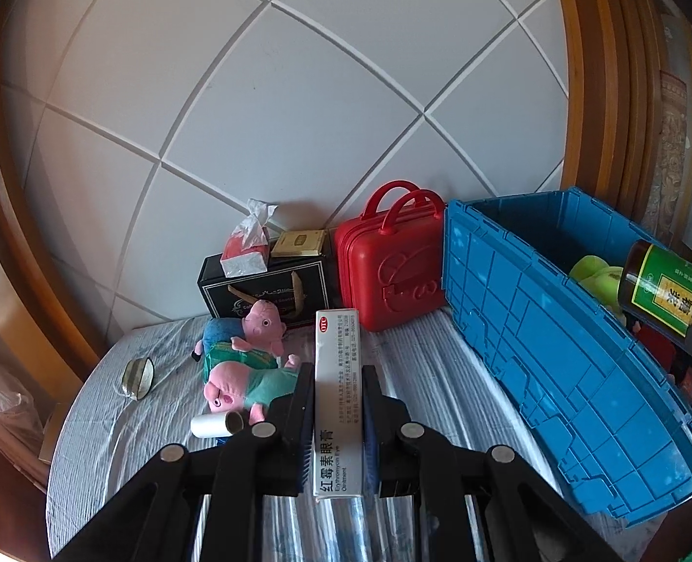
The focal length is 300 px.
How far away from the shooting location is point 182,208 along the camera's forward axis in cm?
61.1

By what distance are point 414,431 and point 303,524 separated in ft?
1.43

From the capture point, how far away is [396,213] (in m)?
0.55

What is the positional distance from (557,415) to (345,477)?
374 millimetres

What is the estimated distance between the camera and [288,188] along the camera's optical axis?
641mm

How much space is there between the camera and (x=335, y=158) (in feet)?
2.04

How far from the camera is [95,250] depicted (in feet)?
1.97

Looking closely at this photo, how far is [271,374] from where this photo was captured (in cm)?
48.8

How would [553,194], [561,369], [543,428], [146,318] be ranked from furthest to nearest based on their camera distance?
[146,318]
[553,194]
[543,428]
[561,369]

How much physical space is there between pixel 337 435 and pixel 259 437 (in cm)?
3.6

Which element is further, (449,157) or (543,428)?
(449,157)

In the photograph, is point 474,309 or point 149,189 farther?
point 149,189

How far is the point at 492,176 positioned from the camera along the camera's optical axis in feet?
2.30

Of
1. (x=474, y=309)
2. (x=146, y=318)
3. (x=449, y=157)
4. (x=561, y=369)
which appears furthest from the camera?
(x=146, y=318)

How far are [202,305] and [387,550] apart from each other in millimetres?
739

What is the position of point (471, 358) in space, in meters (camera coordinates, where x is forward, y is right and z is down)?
(0.577, 0.267, 0.161)

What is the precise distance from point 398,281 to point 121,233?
0.68 meters

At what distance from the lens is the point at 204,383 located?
0.58m

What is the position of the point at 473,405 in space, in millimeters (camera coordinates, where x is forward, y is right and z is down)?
(489, 240, 228)

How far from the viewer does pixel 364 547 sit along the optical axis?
0.994 feet

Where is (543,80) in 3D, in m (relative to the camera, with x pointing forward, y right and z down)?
(0.544, 0.545, -0.557)

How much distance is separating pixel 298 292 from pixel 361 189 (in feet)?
0.91

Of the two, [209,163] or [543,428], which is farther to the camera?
[209,163]
